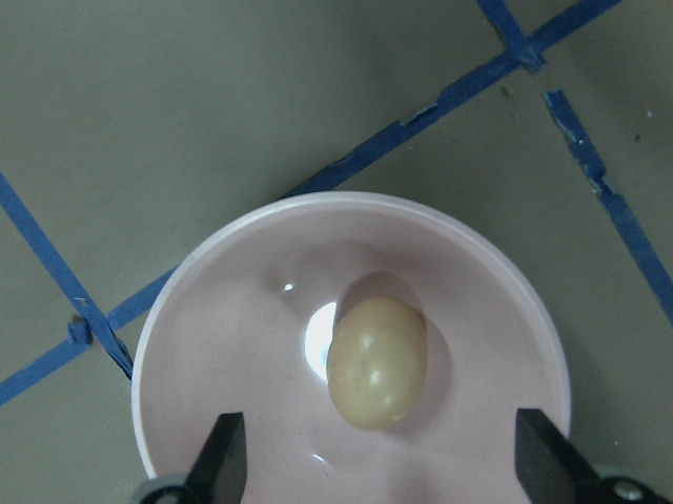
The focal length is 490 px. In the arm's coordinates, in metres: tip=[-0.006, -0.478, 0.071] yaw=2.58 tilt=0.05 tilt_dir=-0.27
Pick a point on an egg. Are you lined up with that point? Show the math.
Egg: at (376, 356)
Where the gripper would land: (374, 390)
Error right in the image ≈ 0.001 m
Error up in the image ≈ 0.014 m
Image right, in the arm's axes = (cos(yaw), sin(yaw)) = (cos(2.58), sin(2.58)) = (-0.846, 0.533)
Image up, in the arm's axes = (-sin(yaw), cos(yaw)) = (-0.533, -0.846)
Move = error right × image right + error up × image up = 0.001 × (-0.846, 0.533) + 0.014 × (-0.533, -0.846) = (-0.008, -0.011) m
Goal = tip + move = (-0.006, -0.478) + (-0.008, -0.011) = (-0.014, -0.489) m
Length of the move = √((-0.008)² + (-0.011)²) = 0.014 m
Lined up (within 0.02 m)? 0.014 < 0.02, so yes
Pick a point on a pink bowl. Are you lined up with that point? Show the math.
Pink bowl: at (237, 333)
Where the gripper would land: (374, 390)
Error right in the image ≈ -0.059 m
Error up in the image ≈ 0.017 m
Image right, in the arm's axes = (cos(yaw), sin(yaw)) = (cos(2.58), sin(2.58)) = (-0.846, 0.533)
Image up, in the arm's axes = (-sin(yaw), cos(yaw)) = (-0.533, -0.846)
Move = error right × image right + error up × image up = -0.059 × (-0.846, 0.533) + 0.017 × (-0.533, -0.846) = (0.041, -0.046) m
Goal = tip + move = (-0.006, -0.478) + (0.041, -0.046) = (0.035, -0.524) m
Length of the move = √(0.041² + (-0.046)²) = 0.062 m
Lined up (within 0.02 m)? 0.062 ≥ 0.02, so no
